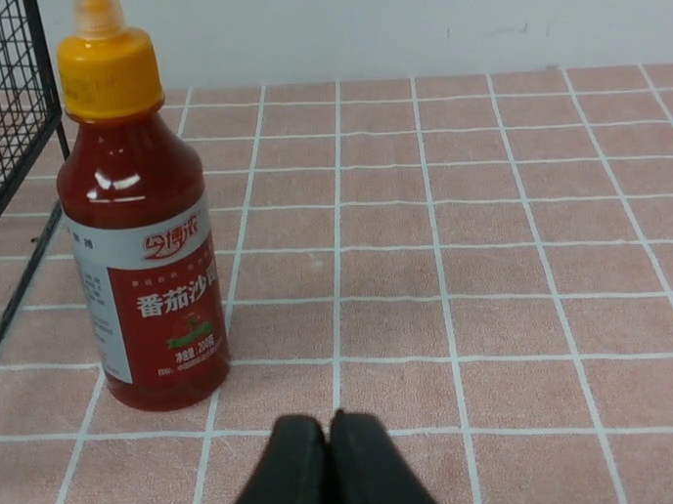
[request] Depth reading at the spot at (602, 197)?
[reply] About 494 mm.
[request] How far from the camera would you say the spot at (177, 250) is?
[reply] About 317 mm.
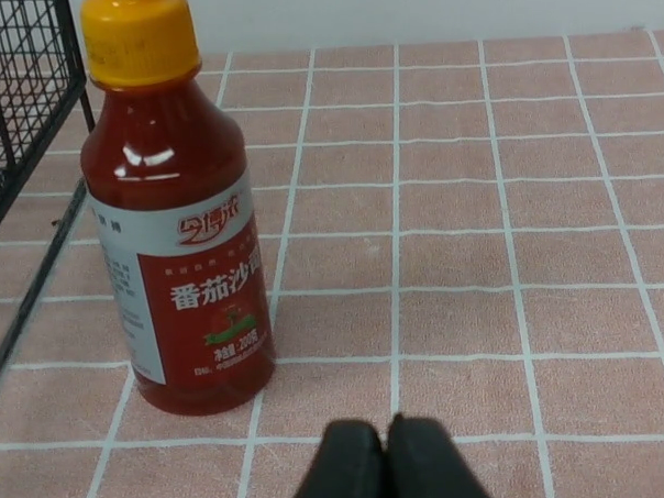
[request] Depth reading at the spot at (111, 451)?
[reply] About 357 mm.
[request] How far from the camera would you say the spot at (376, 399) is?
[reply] About 370 mm.
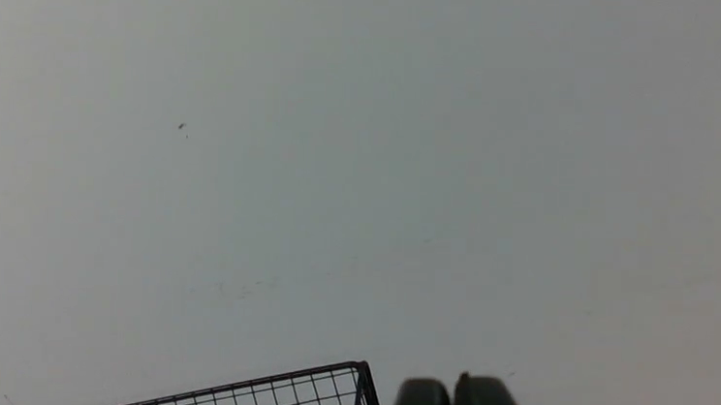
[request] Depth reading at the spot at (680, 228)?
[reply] About 556 mm.
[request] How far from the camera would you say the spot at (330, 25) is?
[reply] About 535 mm.
